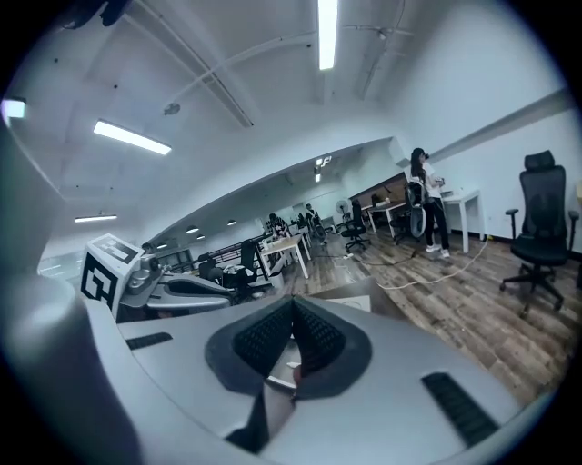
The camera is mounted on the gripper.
What's the depth to point x=246, y=155? No need to be exact.
=> 2.5 m.
What's the front-to-back distance from point x=406, y=280 to point x=228, y=162, relative to the camera? No need to be exact.
=> 1.2 m.
Please estimate how far point x=246, y=155 lies from point x=225, y=121. No need to be exact.
=> 0.9 m.
What is the depth value of point x=225, y=121? No need to be exact.
=> 2.2 m.
depth from camera for point x=259, y=262
No need to be exact.
=> 2.7 m.
